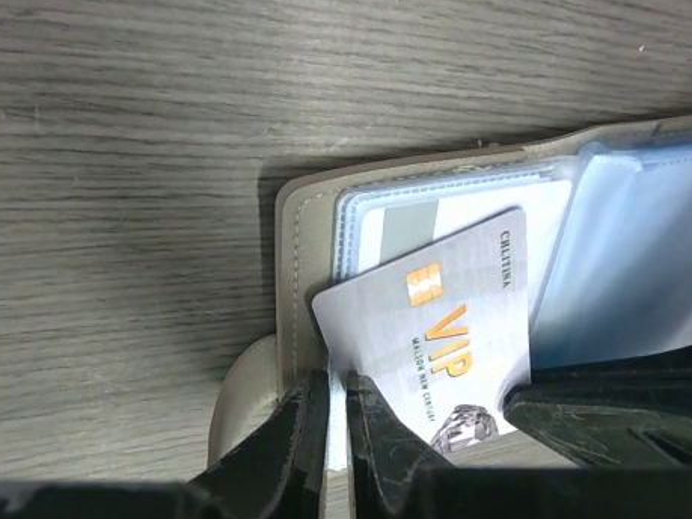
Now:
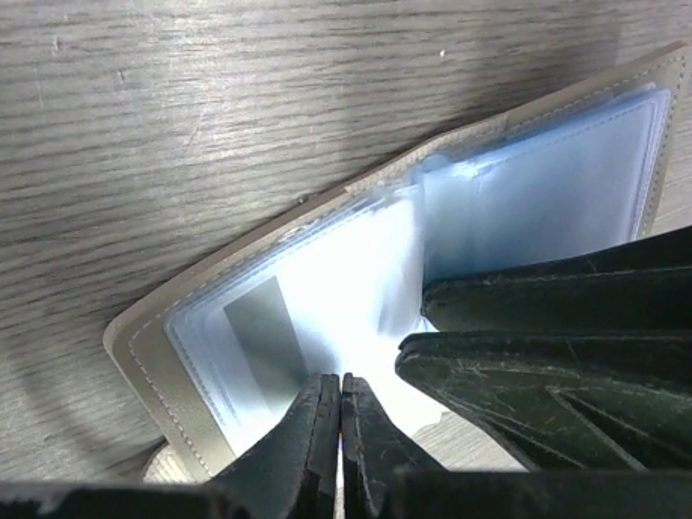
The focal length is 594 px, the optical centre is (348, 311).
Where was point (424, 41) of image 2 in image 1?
[630, 33]
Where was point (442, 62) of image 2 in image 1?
[639, 57]
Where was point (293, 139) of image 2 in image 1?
[501, 93]
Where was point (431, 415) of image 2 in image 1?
hidden
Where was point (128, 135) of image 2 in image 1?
[383, 50]
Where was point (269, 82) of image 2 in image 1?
[499, 35]
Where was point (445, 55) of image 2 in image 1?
[643, 51]
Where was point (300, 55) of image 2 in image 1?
[531, 17]
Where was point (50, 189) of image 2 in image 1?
[311, 81]
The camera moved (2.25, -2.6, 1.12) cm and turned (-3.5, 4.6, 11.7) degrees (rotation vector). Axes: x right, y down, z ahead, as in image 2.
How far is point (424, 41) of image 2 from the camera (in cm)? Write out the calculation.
Match in image 1: (630, 33)
Lens distortion: small
With the camera's turn undone = (630, 33) rotated by (3.5, -4.6, -11.7) degrees = (517, -50)
Disparity in x = 517 - 424 = 93 px
Pixels from centre = 517 - 348 = 169 px
Depth = (focal length · move right - pixels from centre · move ahead) / disparity = (594 · 2.25 - 169 · 1.12) / 93 = (1336.5 - 189.28) / 93 = 1147.22 / 93 = 12.3 cm
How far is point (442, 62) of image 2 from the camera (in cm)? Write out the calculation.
Match in image 1: (639, 57)
Lens distortion: small
With the camera's turn undone = (639, 57) rotated by (3.5, -4.6, -11.7) degrees = (530, -27)
Disparity in y = -27 - 62 = -89 px
Pixels from centre = -27 - 311 = -338 px
Depth = (focal length · move down - pixels from centre · move ahead) / disparity = (594 · (-2.6) - (-338) · 1.12) / (-89) = (-1544.4 - (-378.56)) / (-89) = -1165.84 / (-89) = 13.1 cm
